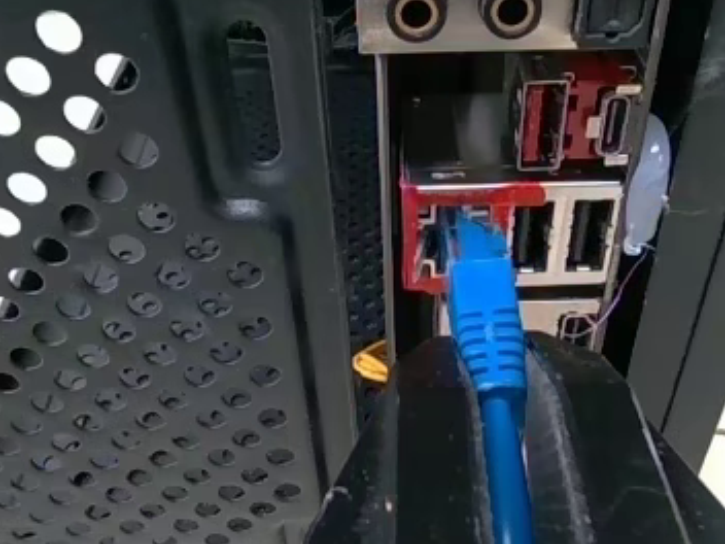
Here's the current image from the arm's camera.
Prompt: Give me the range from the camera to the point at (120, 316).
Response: Approx. 12.6 centimeters.

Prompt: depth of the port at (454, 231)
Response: Approx. 11.8 centimeters.

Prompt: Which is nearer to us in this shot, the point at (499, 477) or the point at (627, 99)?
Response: The point at (499, 477).

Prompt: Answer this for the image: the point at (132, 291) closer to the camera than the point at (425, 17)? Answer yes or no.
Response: No.

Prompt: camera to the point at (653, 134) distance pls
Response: Approx. 11.3 centimeters.

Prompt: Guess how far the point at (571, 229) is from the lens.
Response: Approx. 12.4 centimeters.

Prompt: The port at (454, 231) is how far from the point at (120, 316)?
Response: Approx. 5.2 centimeters.

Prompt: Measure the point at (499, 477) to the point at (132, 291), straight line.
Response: Approx. 6.8 centimeters.

